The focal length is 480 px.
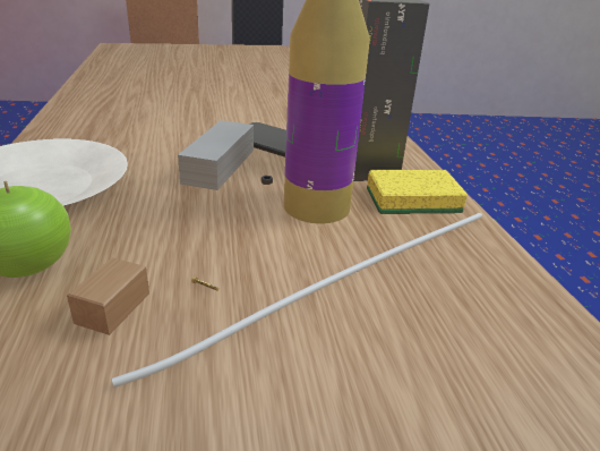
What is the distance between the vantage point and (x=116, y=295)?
1.172 feet

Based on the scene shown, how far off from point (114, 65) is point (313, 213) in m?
0.767

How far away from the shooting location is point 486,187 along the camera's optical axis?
2725 millimetres

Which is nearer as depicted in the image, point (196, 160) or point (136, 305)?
point (136, 305)

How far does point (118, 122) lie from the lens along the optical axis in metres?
0.743

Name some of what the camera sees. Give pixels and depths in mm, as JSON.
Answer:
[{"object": "bottle", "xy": [326, 76], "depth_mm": 433}, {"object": "box", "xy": [388, 79], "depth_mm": 544}, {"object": "sponge", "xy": [416, 192], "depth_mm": 534}, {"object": "plate", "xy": [33, 168], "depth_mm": 584}]

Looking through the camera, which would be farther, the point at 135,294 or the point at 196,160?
the point at 196,160

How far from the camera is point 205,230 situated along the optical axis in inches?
19.36

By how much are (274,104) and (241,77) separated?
0.195 meters

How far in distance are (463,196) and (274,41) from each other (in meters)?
1.456

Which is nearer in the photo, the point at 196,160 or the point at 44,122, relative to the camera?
the point at 196,160

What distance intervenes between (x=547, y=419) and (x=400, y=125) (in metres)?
0.359

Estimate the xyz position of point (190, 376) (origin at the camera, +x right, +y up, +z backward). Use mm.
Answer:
(-75, -103, -333)

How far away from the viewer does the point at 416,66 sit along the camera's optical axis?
540mm

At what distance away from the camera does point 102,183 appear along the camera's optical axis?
544 mm

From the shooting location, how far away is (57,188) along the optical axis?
543 mm

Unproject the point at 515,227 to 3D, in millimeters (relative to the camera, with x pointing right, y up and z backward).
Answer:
(1059, -7, -2360)

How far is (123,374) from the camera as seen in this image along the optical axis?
0.325 meters
